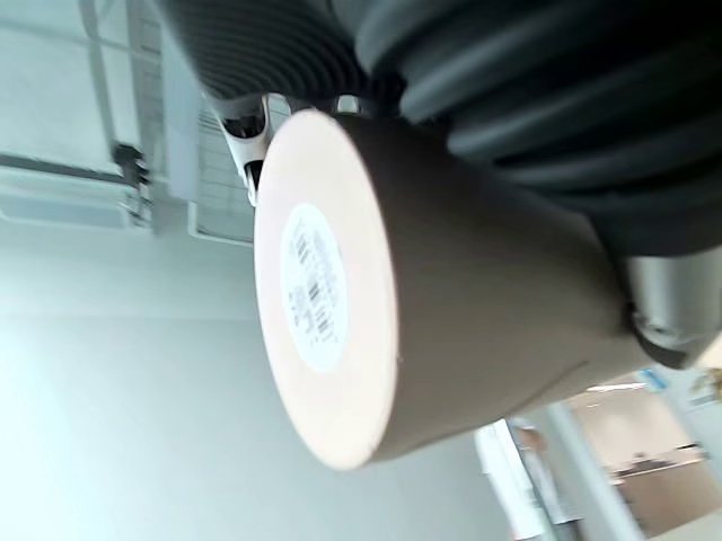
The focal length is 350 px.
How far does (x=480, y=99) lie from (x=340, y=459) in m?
0.082

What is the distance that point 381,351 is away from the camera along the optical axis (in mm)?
69

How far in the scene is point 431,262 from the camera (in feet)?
0.218

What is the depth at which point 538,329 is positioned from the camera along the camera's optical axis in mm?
78

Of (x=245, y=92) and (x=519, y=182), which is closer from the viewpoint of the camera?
(x=519, y=182)

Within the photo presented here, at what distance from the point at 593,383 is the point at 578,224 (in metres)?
0.044

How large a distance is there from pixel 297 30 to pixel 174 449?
1245mm

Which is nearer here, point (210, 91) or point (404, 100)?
point (404, 100)

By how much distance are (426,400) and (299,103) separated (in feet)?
0.263

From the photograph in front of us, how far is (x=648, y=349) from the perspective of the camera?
0.089 m

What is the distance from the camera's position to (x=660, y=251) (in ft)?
0.218

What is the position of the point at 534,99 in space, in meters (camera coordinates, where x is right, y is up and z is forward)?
(0.025, 0.029, 0.054)

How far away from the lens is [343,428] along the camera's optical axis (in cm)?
8.4

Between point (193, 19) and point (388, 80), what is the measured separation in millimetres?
40

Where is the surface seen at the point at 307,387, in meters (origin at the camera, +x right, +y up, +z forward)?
(-0.017, -0.026, 0.096)

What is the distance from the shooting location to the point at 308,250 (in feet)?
0.277

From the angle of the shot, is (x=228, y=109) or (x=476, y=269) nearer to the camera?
(x=476, y=269)

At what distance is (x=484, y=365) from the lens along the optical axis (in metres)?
0.074

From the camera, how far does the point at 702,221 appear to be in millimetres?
57

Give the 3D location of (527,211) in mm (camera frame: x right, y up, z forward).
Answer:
(36, 18, 80)
